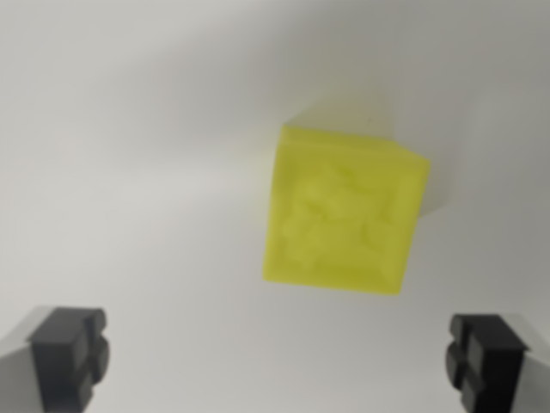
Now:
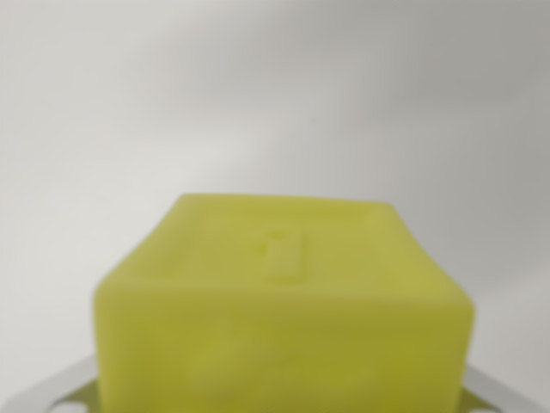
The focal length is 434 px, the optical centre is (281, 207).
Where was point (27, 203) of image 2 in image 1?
[12, 188]
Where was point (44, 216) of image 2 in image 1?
[31, 205]
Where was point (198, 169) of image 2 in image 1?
[226, 166]
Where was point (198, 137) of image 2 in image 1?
[229, 128]
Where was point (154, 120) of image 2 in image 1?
[179, 102]
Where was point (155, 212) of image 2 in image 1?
[167, 212]
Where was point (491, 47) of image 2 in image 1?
out of view
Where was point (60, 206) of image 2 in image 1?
[52, 195]
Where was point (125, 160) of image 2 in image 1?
[138, 147]
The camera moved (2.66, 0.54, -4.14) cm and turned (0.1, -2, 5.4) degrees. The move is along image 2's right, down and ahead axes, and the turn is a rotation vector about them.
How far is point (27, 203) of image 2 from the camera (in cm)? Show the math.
Match in image 1: (12, 188)
Lens distortion: small
Corrected for the turn = (12, 188) rotated by (-0.1, 2, -5.4) degrees = (32, 213)
Shift in y = 213 - 203 = 10 px
Pixels from centre = 213 - 207 = 6 px
Depth = (focal length · move down - pixels from centre · move ahead) / shift = (434 · 0.54 - 6 · (-4.14)) / 10 = (234.36 - (-24.84)) / 10 = 259.2 / 10 = 25.9 cm
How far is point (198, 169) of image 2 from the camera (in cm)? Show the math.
Match in image 1: (226, 166)
Lens distortion: small
Corrected for the turn = (226, 166) rotated by (-0.1, 2, -5.4) degrees = (238, 172)
Shift in x = 238 - 198 = 40 px
Pixels from centre = 238 - 281 = -43 px
Depth = (focal length · move right - pixels from centre · move ahead) / shift = (434 · 2.66 - (-43) · (-4.14)) / 40 = (1154.44 - 178.02) / 40 = 976.42 / 40 = 24.4 cm
